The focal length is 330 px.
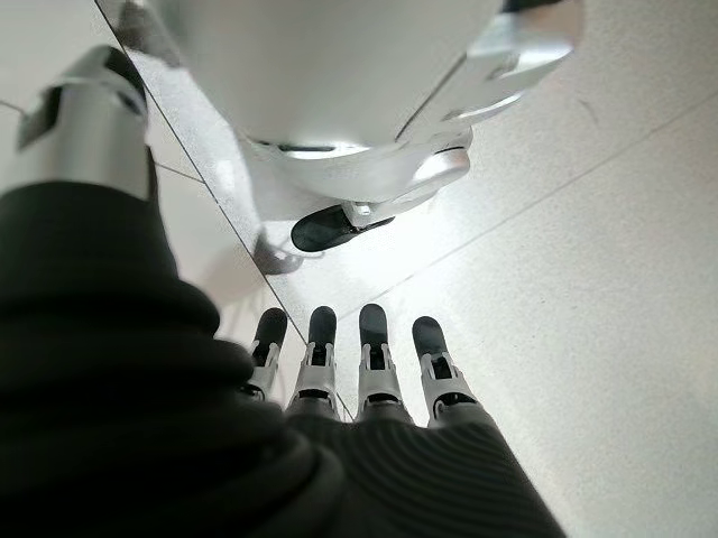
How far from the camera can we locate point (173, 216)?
0.310 meters

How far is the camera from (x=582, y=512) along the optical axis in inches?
22.15

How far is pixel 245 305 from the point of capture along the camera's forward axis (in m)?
0.358

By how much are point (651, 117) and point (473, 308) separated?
1.356 ft

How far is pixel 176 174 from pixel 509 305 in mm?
524

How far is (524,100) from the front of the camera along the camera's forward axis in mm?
524

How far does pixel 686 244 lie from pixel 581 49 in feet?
1.172

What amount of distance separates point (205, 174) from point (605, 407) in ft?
2.486

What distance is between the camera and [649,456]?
551 millimetres

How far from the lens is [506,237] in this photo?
1.775 ft

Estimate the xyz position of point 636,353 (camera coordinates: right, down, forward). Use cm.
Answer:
(50.4, 13.8, 54.6)

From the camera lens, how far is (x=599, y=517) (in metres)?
0.561

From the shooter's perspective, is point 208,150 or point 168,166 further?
point 208,150

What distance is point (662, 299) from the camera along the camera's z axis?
1.775ft

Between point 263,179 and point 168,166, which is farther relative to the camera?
point 263,179

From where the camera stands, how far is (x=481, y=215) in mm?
540

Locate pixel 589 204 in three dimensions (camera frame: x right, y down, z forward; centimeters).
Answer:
(41.4, -10.5, 53.5)

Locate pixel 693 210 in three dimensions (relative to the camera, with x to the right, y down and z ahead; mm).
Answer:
(590, -97, 532)

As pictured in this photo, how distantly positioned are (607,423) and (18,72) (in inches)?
33.01

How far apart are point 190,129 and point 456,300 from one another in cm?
50.6

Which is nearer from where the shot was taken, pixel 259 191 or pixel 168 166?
pixel 168 166
